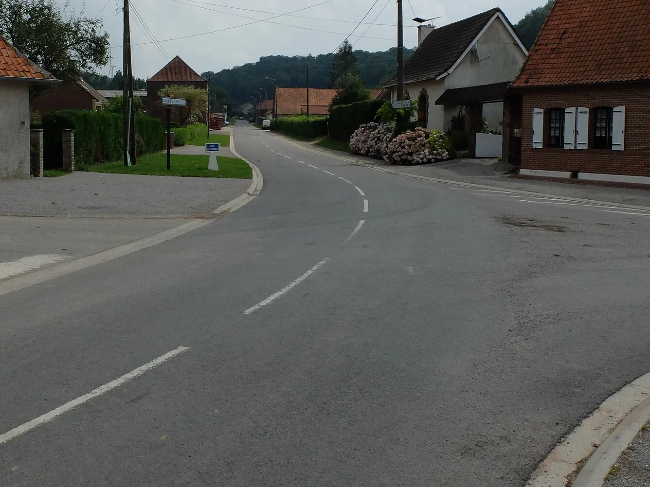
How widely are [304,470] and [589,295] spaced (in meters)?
6.18

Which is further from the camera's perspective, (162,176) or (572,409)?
(162,176)

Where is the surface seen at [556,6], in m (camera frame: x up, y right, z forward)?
(10.15, 9.88, 34.01)

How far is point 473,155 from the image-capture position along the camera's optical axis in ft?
133

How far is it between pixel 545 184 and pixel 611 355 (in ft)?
75.1

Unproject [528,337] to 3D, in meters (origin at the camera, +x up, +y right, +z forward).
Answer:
(-0.91, 1.97, 7.97)

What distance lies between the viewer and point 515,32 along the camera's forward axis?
4741 cm

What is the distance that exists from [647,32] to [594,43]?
228 centimetres

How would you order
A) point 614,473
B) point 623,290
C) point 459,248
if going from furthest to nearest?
point 459,248
point 623,290
point 614,473

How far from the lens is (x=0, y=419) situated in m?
5.48

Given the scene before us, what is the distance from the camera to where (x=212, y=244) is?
13.8 m

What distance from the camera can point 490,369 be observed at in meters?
6.90

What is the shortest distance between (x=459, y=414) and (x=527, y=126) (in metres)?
28.4

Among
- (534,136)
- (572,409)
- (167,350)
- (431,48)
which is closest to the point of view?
(572,409)

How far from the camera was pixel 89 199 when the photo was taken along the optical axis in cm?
1995

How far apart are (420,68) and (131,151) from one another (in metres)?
23.5

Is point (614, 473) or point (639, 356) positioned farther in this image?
point (639, 356)

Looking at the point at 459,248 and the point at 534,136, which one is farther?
the point at 534,136

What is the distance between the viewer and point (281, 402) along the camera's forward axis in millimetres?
5950

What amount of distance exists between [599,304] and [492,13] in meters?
39.1

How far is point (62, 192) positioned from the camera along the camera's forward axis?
2132cm

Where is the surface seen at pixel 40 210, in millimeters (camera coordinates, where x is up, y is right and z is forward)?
(732, -6396, 17603)

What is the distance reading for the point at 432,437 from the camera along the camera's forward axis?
5404 millimetres
